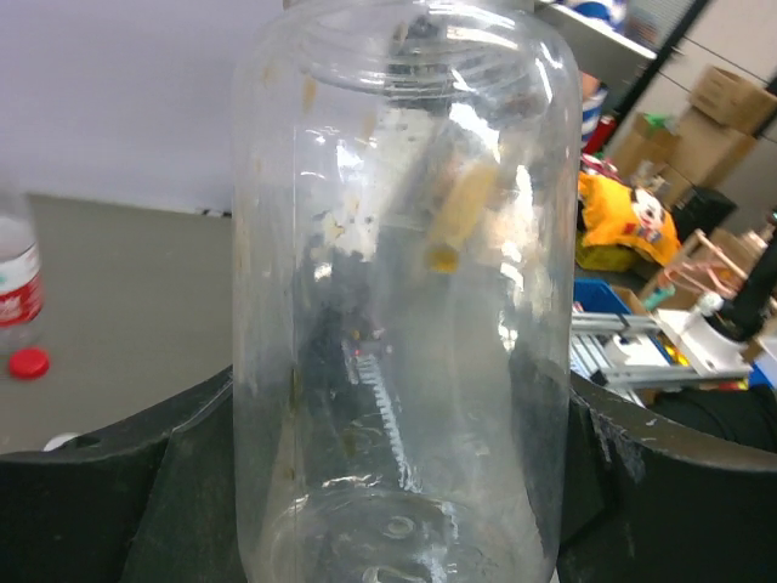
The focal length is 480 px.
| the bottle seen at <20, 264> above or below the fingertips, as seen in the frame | above |
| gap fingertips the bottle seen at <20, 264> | 41.9 centimetres |
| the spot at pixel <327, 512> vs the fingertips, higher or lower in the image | lower |
